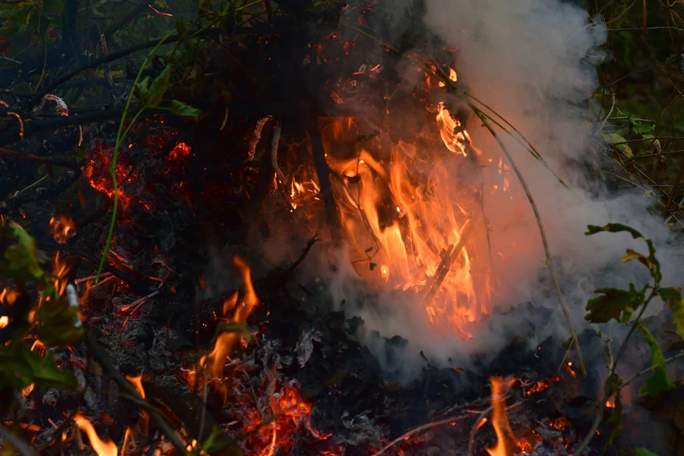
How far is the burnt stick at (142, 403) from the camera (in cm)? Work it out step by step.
Endpoints: (85, 340), (186, 452)
True size ≈ 34.8 cm
Size in pixels = √((186 - 85)² + (452 - 340)²) = 151 px
Focal length ≈ 520 px
Distance from the camera = focal length · true size / size in pixels = 520 · 34.8 / 151 = 119.8 cm
